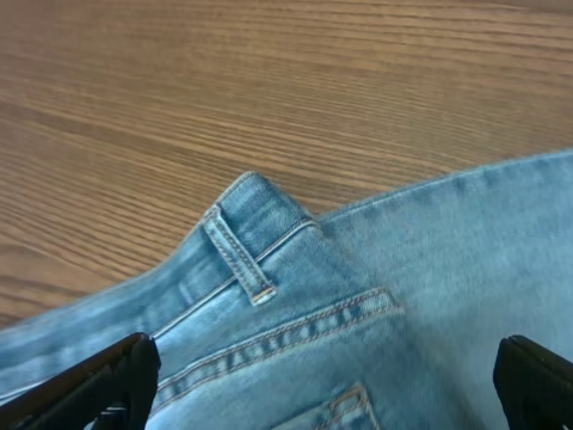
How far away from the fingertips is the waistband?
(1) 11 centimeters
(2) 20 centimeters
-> 2
